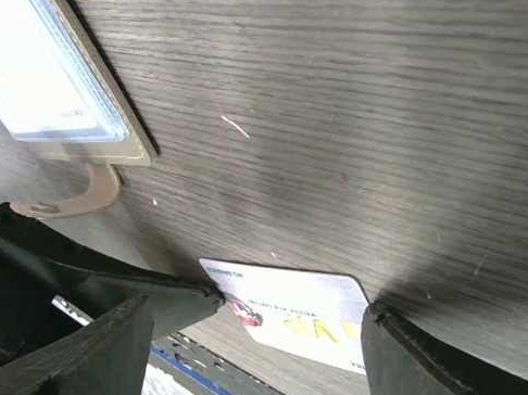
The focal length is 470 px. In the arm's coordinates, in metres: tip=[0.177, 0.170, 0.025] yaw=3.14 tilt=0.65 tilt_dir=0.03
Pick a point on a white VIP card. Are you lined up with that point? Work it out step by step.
White VIP card: pixel (298, 308)
Spot straight below the gripper: (293, 266)
Gap right in the image ≈ 0.003 m
Gap up in the image ≈ -0.026 m
Image right, in the arm's axes = (cos(yaw), sin(yaw)) = (cos(3.14), sin(3.14)) = (-1.000, 0.002)
Image up, in the arm's axes = (-sin(yaw), cos(yaw)) = (-0.002, -1.000)
Move = gap right * image right + gap up * image up = 0.003 * (-1.000, 0.002) + (-0.026) * (-0.002, -1.000) = (-0.003, 0.026) m
Target = tip + move = (0.177, 0.170) + (-0.003, 0.026) = (0.174, 0.196) m
Distance to move = sqrt((-0.003)^2 + 0.026^2) = 0.026 m
Lined up (within 0.02 m)? 0.026 >= 0.02, so no
